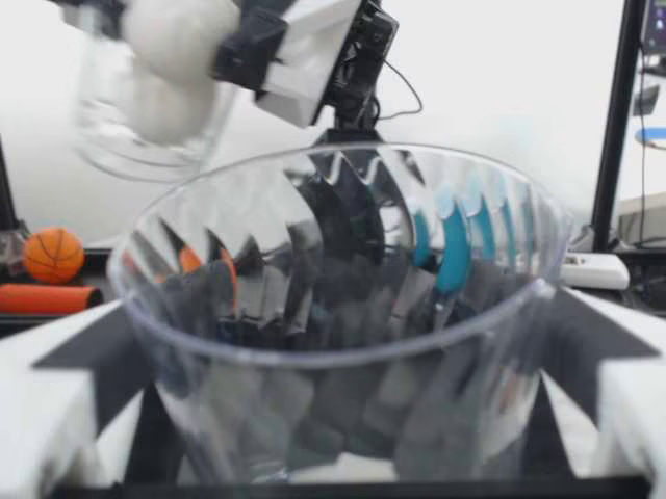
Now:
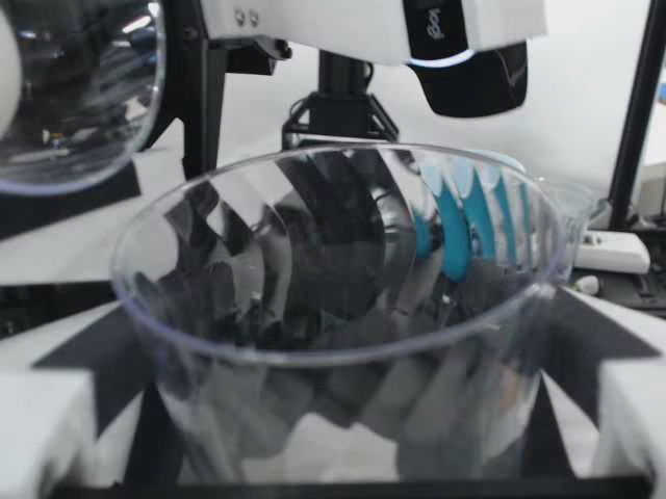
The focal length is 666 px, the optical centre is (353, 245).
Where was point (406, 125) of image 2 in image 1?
hidden
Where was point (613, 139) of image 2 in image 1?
[593, 173]
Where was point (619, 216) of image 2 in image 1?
[601, 240]
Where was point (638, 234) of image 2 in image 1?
[619, 255]
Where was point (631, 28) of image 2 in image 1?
[602, 76]
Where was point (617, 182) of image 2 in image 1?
[597, 209]
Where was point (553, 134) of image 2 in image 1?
[539, 170]
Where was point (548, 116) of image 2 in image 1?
[535, 154]
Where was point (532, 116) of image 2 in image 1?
[520, 154]
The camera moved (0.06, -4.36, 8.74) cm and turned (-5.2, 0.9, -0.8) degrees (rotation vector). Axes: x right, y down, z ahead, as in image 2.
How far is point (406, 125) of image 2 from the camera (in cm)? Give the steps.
Match in image 1: hidden, so can't triangulate
Estimated depth ≈ 77.2 cm
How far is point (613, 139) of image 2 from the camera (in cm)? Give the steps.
Match in image 1: (593, 173)
Lens distortion: small
With the camera's turn undone = (593, 173) rotated by (5.2, -0.9, 0.8) degrees = (586, 115)
Disparity in x = 586 − 613 = -27 px
Pixels from centre = 586 − 353 = 233 px
Depth = (focal length × move right − pixels from centre × move ahead) ÷ disparity = (666 × 0.06 − 233 × 8.74) ÷ (-27) = (39.96 − 2036.42) ÷ (-27) = -1996.46 ÷ (-27) = 73.9 cm
